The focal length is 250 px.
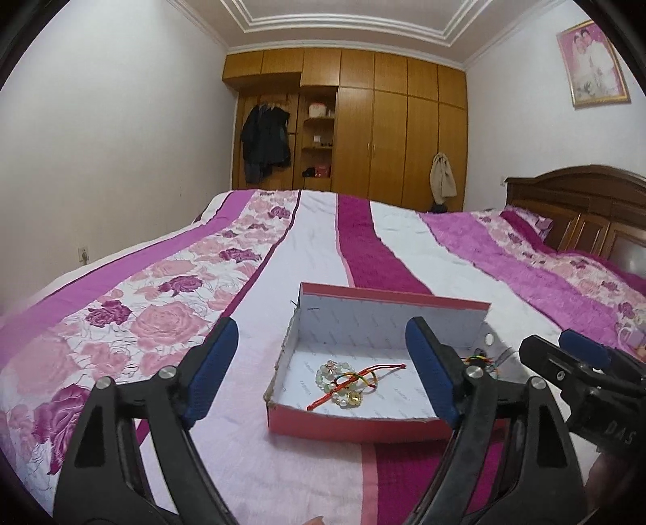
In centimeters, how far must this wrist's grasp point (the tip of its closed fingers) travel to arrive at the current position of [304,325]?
19.8

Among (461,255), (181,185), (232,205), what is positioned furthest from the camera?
(181,185)

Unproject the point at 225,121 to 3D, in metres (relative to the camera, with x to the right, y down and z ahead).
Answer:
(-1.186, -1.738, 2.670)

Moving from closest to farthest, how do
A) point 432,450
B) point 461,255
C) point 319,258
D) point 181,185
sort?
point 432,450, point 319,258, point 461,255, point 181,185

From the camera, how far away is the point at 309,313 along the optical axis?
31.3cm

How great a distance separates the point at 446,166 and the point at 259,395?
9.375 ft

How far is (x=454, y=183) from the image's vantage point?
2405mm

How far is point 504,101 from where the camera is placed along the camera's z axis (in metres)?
1.505

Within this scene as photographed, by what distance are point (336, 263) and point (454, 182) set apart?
97.06 inches

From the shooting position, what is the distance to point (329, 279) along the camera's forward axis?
534mm

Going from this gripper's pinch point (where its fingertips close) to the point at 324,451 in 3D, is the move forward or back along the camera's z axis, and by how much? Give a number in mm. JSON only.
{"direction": "forward", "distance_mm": 32}

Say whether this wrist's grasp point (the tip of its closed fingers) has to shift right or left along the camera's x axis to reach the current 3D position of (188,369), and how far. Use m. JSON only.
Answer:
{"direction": "left", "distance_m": 0.044}

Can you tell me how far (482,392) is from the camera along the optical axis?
0.057m

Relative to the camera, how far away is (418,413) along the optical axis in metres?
0.202

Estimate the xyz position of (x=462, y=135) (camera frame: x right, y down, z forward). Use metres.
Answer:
(1.681, -1.432, 2.294)

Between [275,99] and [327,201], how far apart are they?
2470mm

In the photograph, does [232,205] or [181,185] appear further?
[181,185]

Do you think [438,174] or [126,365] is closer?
[126,365]

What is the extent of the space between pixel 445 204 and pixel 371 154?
3.328ft

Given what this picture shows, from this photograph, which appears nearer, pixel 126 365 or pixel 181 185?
pixel 126 365

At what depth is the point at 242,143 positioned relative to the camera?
115.90 inches

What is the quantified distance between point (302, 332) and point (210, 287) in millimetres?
205

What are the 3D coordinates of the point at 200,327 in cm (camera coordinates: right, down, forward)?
(-16.8, 10.1, 31.6)

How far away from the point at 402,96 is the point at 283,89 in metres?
1.531

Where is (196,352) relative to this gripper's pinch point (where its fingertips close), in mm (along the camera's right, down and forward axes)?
(-46, 1, -50)

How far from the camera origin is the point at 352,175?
254.4 cm

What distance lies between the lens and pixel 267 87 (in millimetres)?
2681
